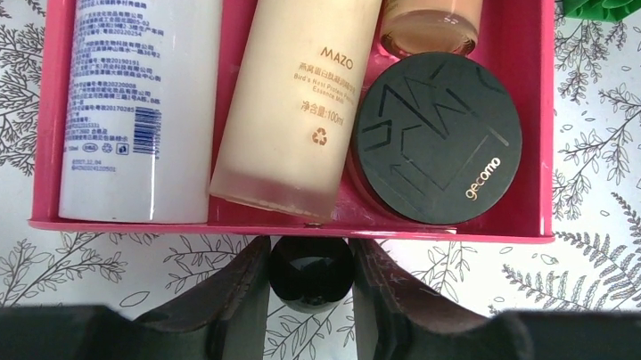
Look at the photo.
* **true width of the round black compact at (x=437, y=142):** 6.0 centimeters.
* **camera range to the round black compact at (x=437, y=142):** 13.3 centimeters.
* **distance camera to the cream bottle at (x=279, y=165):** 12.1 centimeters.
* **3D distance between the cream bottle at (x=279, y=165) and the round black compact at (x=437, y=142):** 5.5 centimeters.
